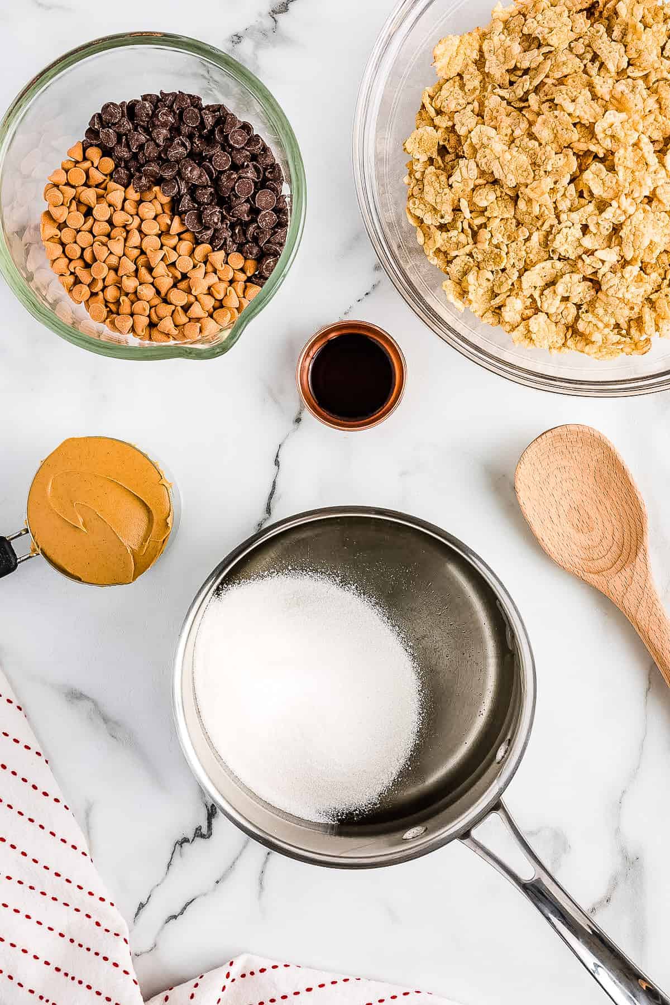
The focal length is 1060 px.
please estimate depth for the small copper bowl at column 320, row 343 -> The small copper bowl at column 320, row 343 sits about 551 mm away.
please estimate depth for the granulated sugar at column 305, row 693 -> The granulated sugar at column 305, row 693 sits about 529 mm away.
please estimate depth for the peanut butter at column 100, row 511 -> The peanut butter at column 100, row 511 sits about 529 mm away.
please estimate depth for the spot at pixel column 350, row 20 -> The spot at pixel column 350, row 20 sits about 553 mm away.
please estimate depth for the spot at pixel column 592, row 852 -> The spot at pixel column 592, row 852 sits about 572 mm away.
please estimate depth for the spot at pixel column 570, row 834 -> The spot at pixel column 570, row 834 sits about 572 mm away.
